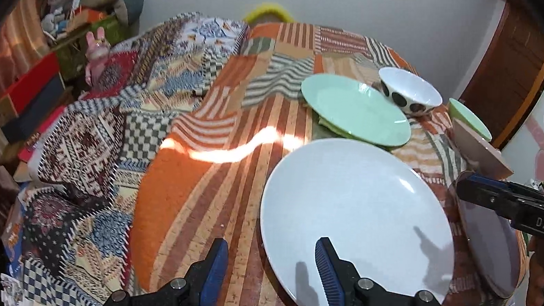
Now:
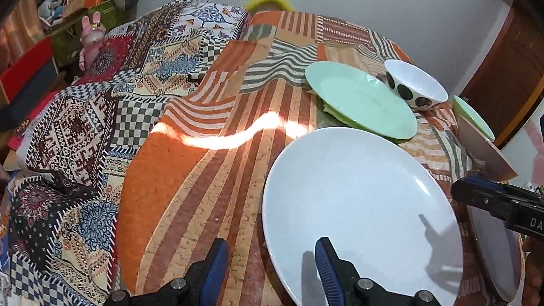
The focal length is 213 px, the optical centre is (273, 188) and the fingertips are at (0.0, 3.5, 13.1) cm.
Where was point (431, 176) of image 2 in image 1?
[423, 180]
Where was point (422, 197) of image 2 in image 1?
[415, 201]
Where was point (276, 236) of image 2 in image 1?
[273, 238]
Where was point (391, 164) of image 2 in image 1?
[385, 169]
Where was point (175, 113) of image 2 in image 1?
[182, 130]
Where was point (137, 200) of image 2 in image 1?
[150, 209]
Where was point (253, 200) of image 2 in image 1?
[253, 207]
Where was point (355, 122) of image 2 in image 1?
[349, 133]
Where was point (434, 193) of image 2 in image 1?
[426, 197]
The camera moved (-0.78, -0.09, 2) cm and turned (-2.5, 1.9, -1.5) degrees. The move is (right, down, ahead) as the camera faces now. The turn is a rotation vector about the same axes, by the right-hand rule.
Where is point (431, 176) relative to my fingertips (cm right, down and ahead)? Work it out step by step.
In image 1: (423, 180)
Lens distortion: too large to triangulate
Depth ≈ 18.4 cm
Right of the camera ≈ 17.1 cm
Down from the camera ≈ -1.3 cm
Offset = (right, down, depth) - fingertips = (17.1, -1.3, 18.4) - (0.0, 3.5, 13.1) = (17.1, -4.8, 5.3) cm
Between the fingers? no
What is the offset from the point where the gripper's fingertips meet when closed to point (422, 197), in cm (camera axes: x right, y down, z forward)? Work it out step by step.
In image 1: (415, 201)
Lens distortion: too large to triangulate
Depth ≈ 17.5 cm
Right of the camera ≈ 15.0 cm
Down from the camera ≈ 0.9 cm
Offset = (right, down, depth) - fingertips = (15.0, 0.9, 17.5) - (0.0, 3.5, 13.1) = (15.0, -2.6, 4.4) cm
Between the fingers? no
